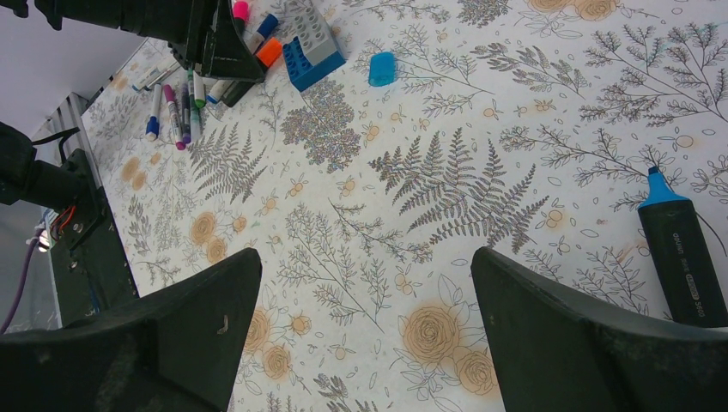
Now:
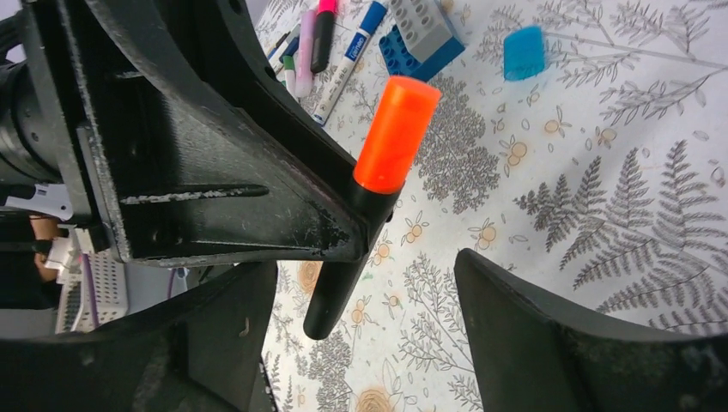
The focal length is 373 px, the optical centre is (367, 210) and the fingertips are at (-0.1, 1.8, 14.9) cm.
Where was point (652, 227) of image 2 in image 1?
[442, 175]
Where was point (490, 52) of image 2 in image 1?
[362, 67]
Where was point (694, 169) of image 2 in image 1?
[464, 143]
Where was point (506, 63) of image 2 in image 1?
[371, 74]
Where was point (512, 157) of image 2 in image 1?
[370, 135]
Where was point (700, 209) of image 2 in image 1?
[465, 164]
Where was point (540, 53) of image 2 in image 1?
[392, 70]
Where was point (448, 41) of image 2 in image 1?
[334, 53]
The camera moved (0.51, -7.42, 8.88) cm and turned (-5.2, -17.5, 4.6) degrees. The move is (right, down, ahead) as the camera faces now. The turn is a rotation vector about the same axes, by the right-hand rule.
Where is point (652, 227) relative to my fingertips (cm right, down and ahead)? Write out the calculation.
Match in image 1: (442, 175)
Lens distortion: small
With the camera's turn undone = (442, 175) rotated by (5.2, 17.5, -4.6) degrees = (570, 122)
Shift in y = 122 - 227 = -105 px
Pixels from centre = 122 - 210 = -88 px
Depth = (focal length × move down - pixels from centre × move ahead) / shift = (373 × (-7.42) - (-88) × 8.88) / (-105) = (-2767.66 - (-781.44)) / (-105) = -1986.22 / (-105) = 18.9 cm
Right of the camera ≈ 14.6 cm
Down from the camera ≈ 0.9 cm
From the fingertips = (right, down, depth) - fingertips = (14.6, 0.9, 18.9) - (-0.1, 1.8, 14.9) = (14.7, -0.9, 4.0) cm
Between the fingers? no
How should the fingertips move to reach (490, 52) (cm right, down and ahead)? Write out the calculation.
Match in image 1: (362, 67)
Lens distortion: small
With the camera's turn undone = (362, 67) rotated by (5.2, 17.5, -4.6) degrees = (467, 16)
Shift in y = 16 - 52 = -36 px
Pixels from centre = 16 - 210 = -194 px
Depth = (focal length × move down - pixels from centre × move ahead) / shift = (373 × (-7.42) - (-194) × 8.88) / (-36) = (-2767.66 - (-1722.72)) / (-36) = -1044.94 / (-36) = 29.0 cm
Right of the camera = (x - centre x) × depth / focal length = (490 - 367) × 29.0 / 373 = 9.6 cm
Down from the camera = (y - centre y) × depth / focal length = (52 - 210) × 29.0 / 373 = -12.3 cm
From the fingertips = (right, down, depth) - fingertips = (9.6, -12.3, 29.0) - (-0.1, 1.8, 14.9) = (9.7, -14.1, 14.1) cm
Between the fingers? no
